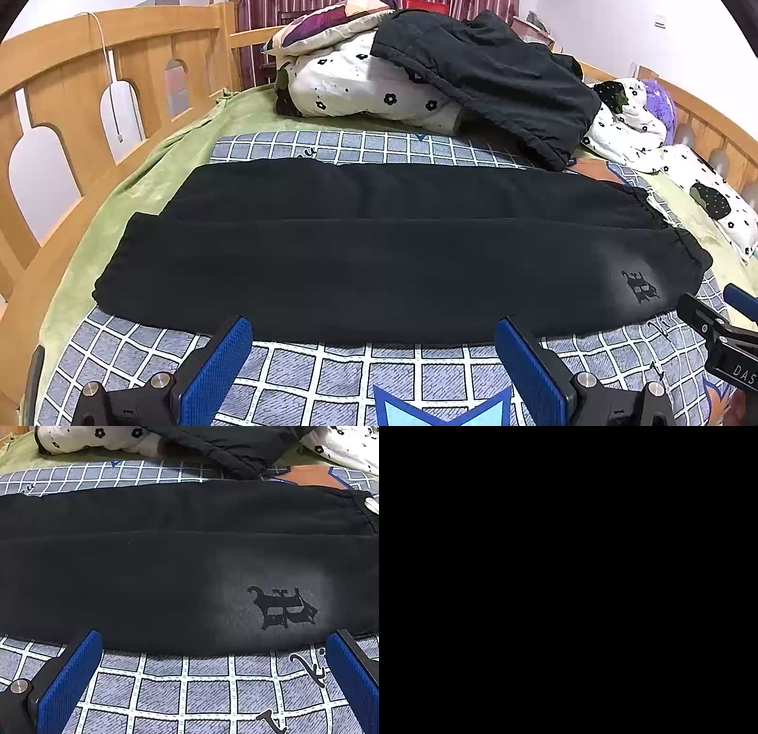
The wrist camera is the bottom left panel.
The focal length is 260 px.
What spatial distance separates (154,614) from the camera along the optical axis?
0.26 meters

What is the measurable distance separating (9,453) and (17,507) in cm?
57.9

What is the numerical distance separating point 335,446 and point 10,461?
1.03 metres

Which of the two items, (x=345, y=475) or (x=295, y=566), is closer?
(x=295, y=566)

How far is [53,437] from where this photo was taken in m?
0.57

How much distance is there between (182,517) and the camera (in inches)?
15.19

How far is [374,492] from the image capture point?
424 millimetres

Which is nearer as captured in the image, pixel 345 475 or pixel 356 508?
pixel 356 508

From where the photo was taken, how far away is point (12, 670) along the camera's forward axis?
0.22m

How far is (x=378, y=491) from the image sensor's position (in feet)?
1.44

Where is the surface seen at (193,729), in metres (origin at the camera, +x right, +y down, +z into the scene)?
(0.001, 0.122, 0.191)

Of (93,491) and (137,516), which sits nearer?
(137,516)

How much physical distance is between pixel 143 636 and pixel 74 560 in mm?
130

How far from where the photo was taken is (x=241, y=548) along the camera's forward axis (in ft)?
1.00

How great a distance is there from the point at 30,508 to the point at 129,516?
212mm

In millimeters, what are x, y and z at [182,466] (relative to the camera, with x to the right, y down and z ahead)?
(-17, -236, 520)

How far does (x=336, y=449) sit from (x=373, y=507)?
327 mm

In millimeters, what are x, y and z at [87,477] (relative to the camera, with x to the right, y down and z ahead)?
(-219, -211, 503)

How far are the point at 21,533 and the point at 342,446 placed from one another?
78.6 centimetres

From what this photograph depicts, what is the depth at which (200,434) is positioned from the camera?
1.475 ft

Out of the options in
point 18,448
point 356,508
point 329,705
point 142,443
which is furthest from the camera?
point 18,448

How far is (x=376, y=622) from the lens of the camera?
0.776ft

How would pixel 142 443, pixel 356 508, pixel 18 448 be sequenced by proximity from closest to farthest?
pixel 356 508 < pixel 142 443 < pixel 18 448
